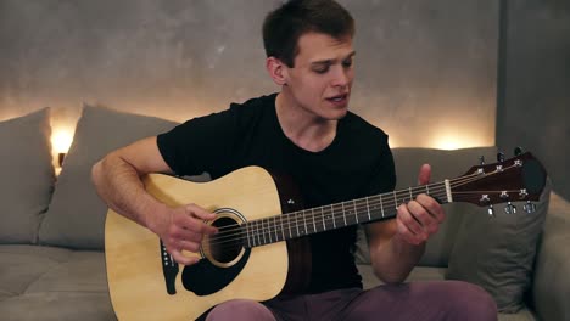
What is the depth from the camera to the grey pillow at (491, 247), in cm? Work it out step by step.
Edge pixels: (446, 277), (549, 183)
True size across the view ~ 39.9 cm
Size in pixels = sqrt((549 - 446)**2 + (277 - 183)**2) = 139 px
Focal length ~ 690 px
Depth = focal length * true size / size in pixels = 690 * 39.9 / 139 = 198.1 cm
